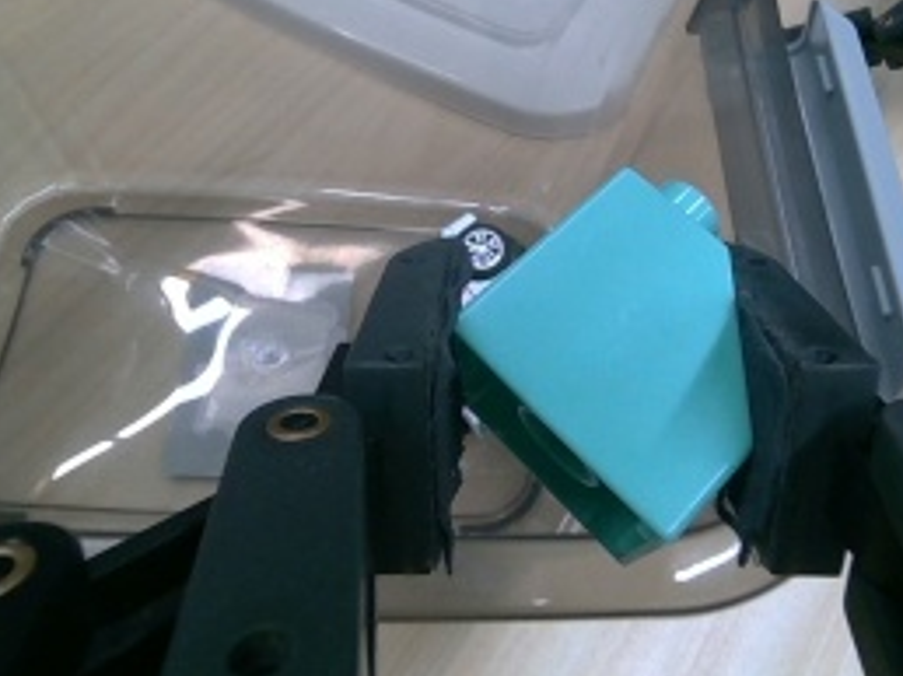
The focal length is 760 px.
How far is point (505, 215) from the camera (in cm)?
28.1
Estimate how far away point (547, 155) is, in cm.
29.7
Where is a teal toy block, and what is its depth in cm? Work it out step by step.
Location: (596, 338)
Opposite edges: (533, 245), (740, 463)
Apparent span = sqrt((740 - 533)^2 + (463 - 245)^2) = 301 px
Actual span ≈ 3.5 cm
Depth = focal length * actual span / apparent span = 760 * 3.5 / 301 = 8.8 cm
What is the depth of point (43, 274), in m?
0.25
